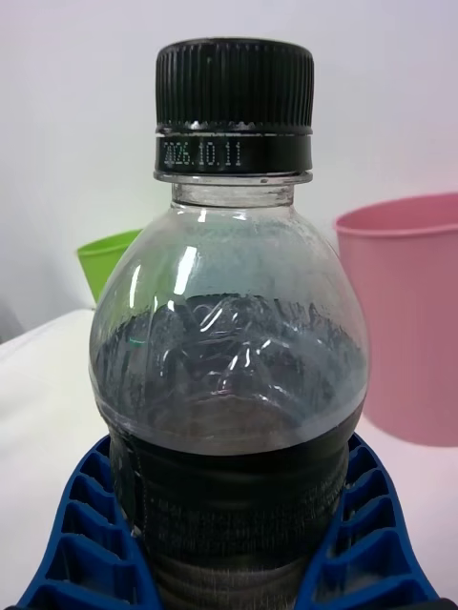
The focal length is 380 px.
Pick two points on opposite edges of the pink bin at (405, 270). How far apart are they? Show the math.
True span ≈ 26.1 cm
Edge pixels: (396, 200), (396, 436)
Apparent span = 436 − 200 = 236 px
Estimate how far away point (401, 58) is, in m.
0.392
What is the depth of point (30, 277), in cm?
117.3
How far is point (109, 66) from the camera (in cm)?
62.7
